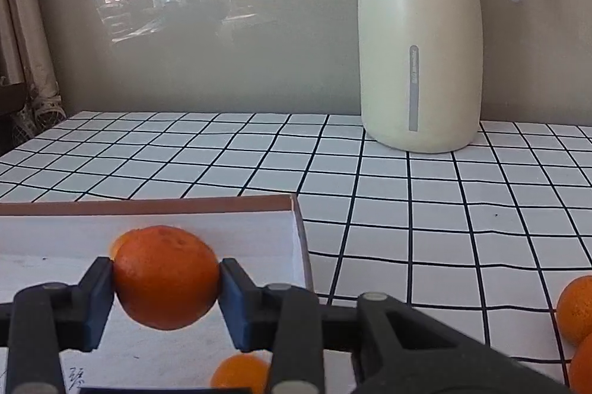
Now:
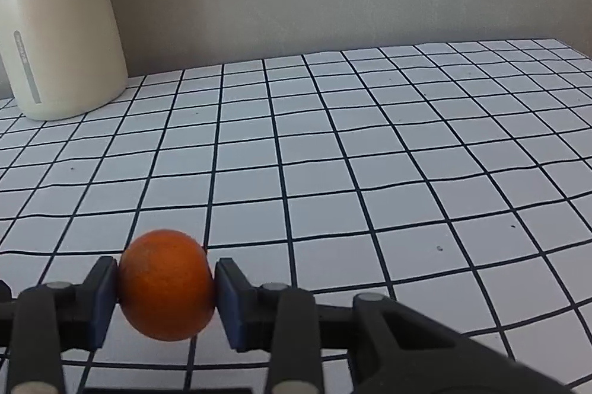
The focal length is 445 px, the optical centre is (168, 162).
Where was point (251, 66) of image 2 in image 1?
[573, 131]
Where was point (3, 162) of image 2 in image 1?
[395, 193]
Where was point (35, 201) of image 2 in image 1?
[484, 248]
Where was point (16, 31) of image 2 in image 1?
[413, 45]
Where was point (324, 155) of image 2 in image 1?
out of view
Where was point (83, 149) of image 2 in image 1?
[487, 193]
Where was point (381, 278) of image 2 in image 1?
out of view
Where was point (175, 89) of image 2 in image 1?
[526, 143]
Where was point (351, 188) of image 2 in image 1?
out of view
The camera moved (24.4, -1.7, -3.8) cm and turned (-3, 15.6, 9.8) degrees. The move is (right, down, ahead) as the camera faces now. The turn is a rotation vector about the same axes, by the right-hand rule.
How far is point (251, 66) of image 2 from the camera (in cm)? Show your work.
In image 1: (573, 131)
Lens distortion: too large to triangulate
Depth by eye: about 48.7 cm
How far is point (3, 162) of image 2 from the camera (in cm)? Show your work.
In image 1: (395, 193)
Lens distortion: too large to triangulate
Depth by eye: about 40.0 cm
